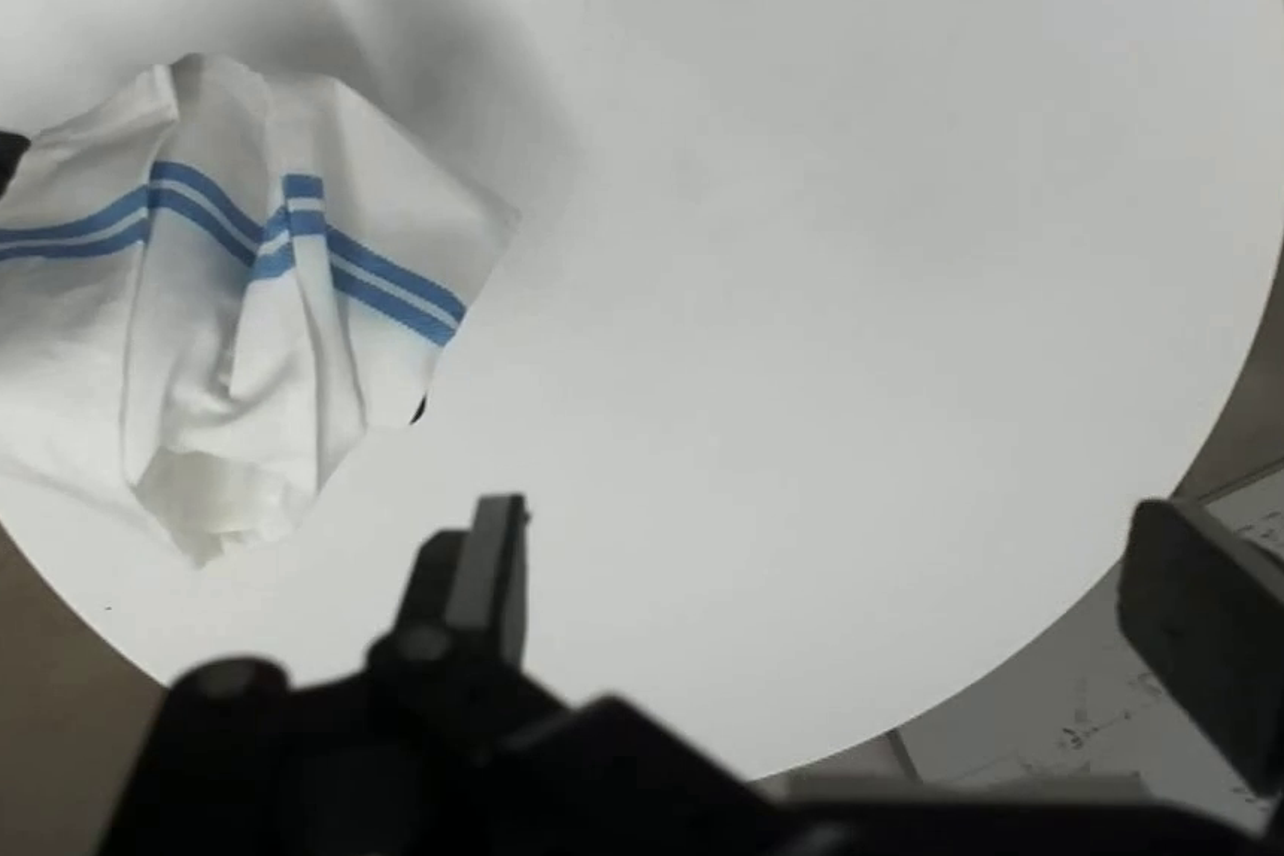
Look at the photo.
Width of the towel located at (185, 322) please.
20.4 cm
